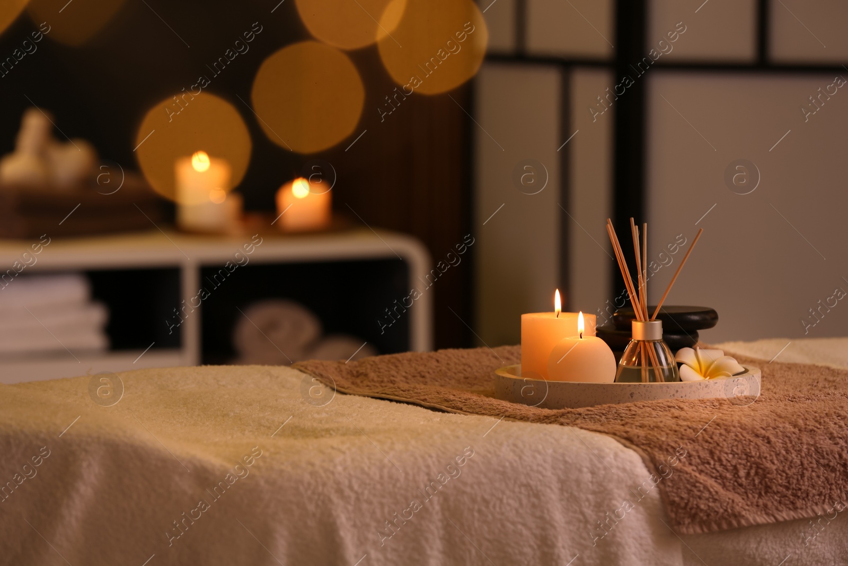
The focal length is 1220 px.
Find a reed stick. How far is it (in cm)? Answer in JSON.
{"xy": [645, 297], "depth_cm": 121.1}
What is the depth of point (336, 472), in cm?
96.2
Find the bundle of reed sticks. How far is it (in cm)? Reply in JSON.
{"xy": [642, 281], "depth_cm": 124.1}
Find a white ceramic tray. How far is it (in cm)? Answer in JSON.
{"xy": [619, 392], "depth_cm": 116.4}
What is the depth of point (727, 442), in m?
1.030
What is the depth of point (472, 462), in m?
0.983
